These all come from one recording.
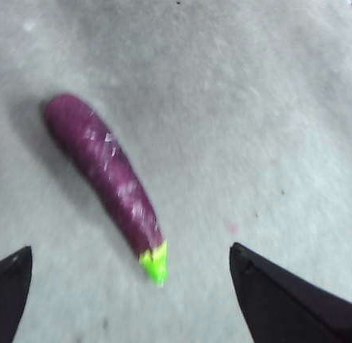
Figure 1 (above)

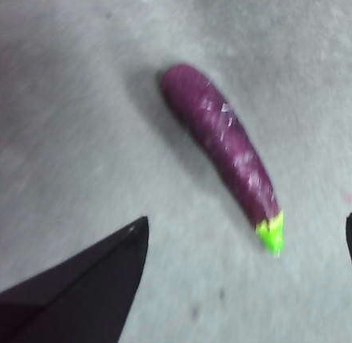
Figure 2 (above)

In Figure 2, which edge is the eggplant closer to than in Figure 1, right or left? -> Right
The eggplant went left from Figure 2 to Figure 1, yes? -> Yes
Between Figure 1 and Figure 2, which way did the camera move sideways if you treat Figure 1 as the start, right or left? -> Left
